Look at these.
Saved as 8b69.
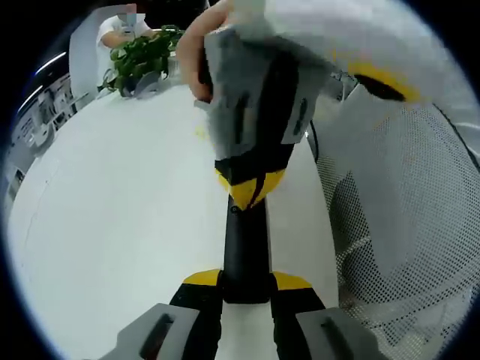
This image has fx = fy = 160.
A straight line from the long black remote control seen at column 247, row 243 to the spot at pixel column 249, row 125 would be nine centimetres long.
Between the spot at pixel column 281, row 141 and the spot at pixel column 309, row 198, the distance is eleven centimetres.
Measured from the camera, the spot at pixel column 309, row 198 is nineteen centimetres away.
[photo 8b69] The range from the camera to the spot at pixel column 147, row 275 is eleven centimetres.
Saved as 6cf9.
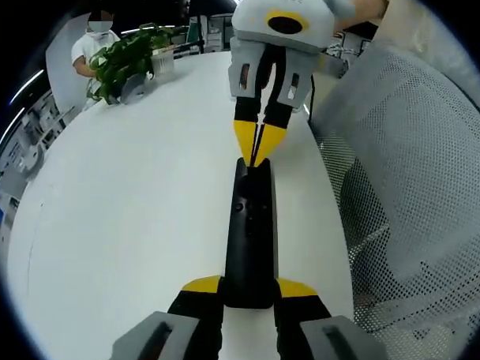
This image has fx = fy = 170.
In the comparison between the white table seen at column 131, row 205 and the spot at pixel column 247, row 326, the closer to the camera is the spot at pixel column 247, row 326.
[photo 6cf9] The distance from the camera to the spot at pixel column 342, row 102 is twenty centimetres.
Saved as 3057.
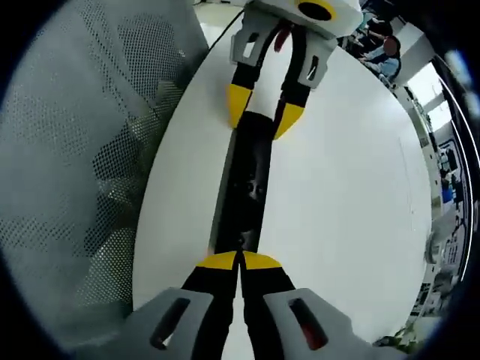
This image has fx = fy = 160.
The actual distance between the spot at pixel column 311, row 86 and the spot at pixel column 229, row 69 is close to thirteen centimetres.
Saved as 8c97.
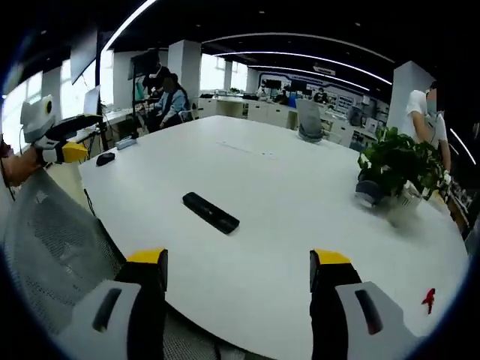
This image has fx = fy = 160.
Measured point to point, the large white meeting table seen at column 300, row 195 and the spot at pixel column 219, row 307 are thirty-five centimetres apart.
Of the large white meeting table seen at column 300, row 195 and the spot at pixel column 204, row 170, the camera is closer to the large white meeting table seen at column 300, row 195.
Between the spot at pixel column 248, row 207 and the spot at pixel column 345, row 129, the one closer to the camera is the spot at pixel column 248, row 207.
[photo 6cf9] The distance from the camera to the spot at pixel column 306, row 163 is twenty centimetres.
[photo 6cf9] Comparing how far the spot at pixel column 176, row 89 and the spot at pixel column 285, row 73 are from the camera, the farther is the spot at pixel column 176, row 89.
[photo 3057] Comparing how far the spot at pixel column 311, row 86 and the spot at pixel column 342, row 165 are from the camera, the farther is the spot at pixel column 342, row 165.
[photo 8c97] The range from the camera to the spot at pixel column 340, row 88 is four hundred ten centimetres.
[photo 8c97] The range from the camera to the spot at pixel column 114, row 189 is thirty-eight centimetres.
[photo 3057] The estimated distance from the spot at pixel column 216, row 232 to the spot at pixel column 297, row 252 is nine centimetres.
